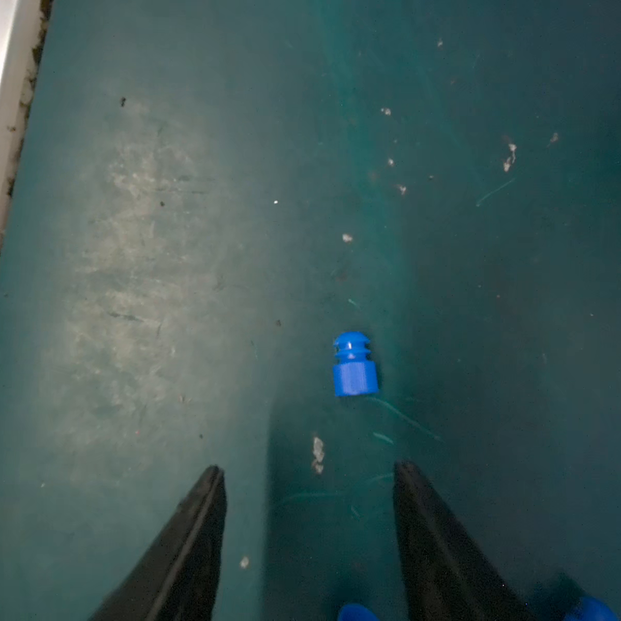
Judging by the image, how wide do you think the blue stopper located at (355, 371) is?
To grasp the blue stopper located at (355, 371), the gripper must open about 1.4 centimeters.
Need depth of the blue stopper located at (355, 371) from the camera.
The camera sees the blue stopper located at (355, 371) at a depth of 12.9 centimeters.
